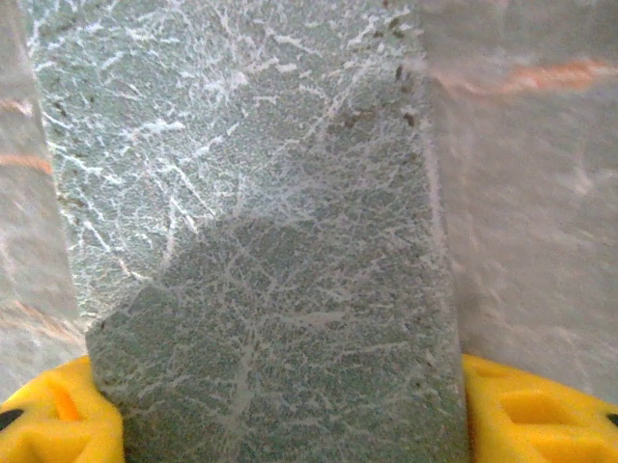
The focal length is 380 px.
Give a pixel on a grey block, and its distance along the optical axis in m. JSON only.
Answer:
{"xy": [251, 193], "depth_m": 0.063}

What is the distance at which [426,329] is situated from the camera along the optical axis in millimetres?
64

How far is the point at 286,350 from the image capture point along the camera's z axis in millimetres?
66

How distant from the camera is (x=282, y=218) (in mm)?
64

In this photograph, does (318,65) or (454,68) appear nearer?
(318,65)

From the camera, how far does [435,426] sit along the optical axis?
0.07 metres

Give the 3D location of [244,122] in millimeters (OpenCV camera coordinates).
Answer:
(-11, -17, 62)

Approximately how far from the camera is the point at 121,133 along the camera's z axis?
0.06 m

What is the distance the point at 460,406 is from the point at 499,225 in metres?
0.05

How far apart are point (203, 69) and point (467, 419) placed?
0.07m

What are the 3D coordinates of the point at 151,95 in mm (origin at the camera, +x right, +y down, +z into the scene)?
(-27, -22, 62)

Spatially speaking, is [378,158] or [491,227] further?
[491,227]

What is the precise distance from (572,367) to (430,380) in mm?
54

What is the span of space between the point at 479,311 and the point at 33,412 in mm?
95

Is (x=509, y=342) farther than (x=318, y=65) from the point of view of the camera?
Yes

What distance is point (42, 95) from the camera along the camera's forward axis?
0.204 feet

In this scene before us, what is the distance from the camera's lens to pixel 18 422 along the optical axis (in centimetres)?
6.1

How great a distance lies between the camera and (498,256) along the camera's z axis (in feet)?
0.30
